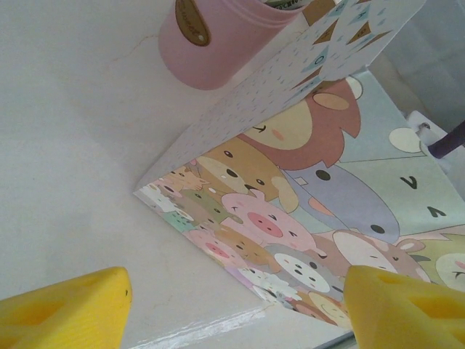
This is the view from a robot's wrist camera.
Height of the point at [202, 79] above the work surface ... 2.4 centimeters
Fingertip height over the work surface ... 22.8 centimeters
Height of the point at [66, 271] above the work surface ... 0.0 centimeters
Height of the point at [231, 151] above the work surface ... 18.9 centimeters
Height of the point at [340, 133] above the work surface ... 24.6 centimeters
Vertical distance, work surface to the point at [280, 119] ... 22.9 centimeters
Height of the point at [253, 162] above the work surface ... 19.6 centimeters
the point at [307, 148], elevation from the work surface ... 22.9 centimeters
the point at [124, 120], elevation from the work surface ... 0.0 centimeters
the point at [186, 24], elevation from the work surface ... 7.7 centimeters
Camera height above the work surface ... 31.4 centimeters
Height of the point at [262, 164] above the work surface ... 20.0 centimeters
